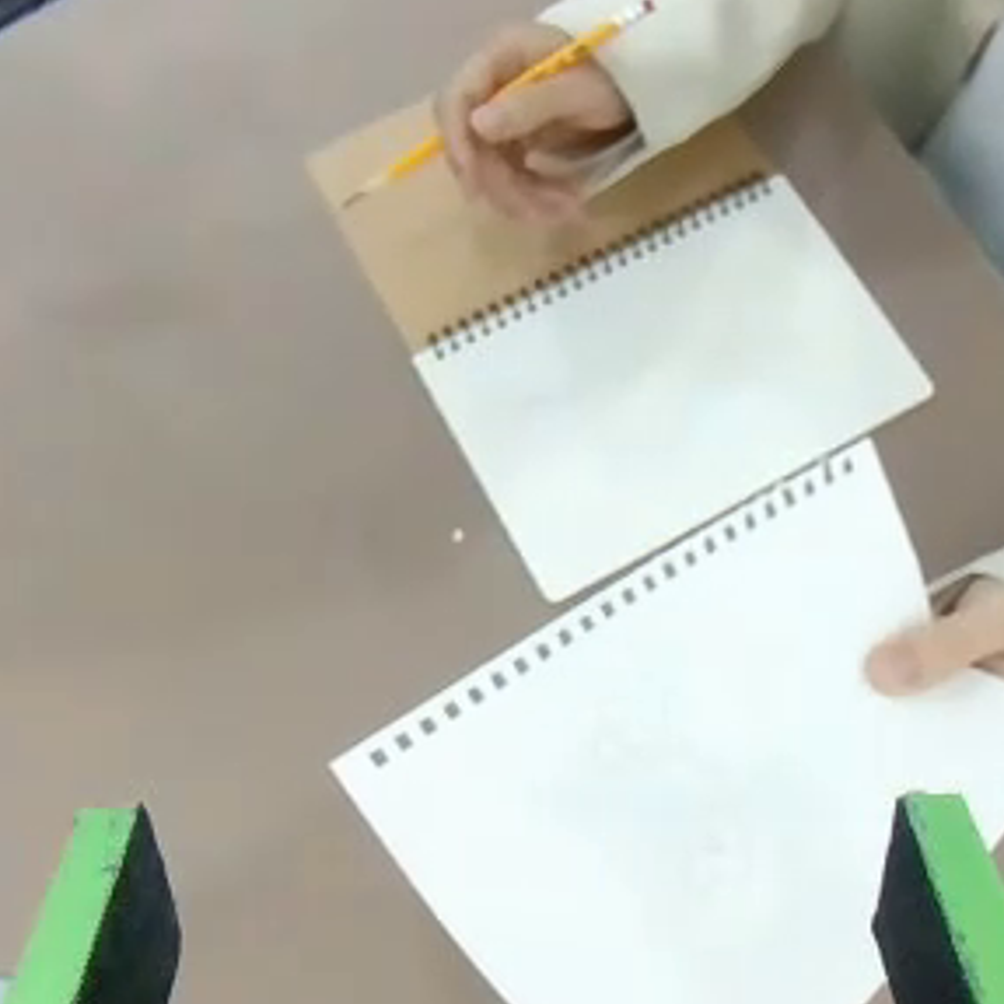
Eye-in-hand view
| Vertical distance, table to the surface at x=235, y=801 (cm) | 0 |
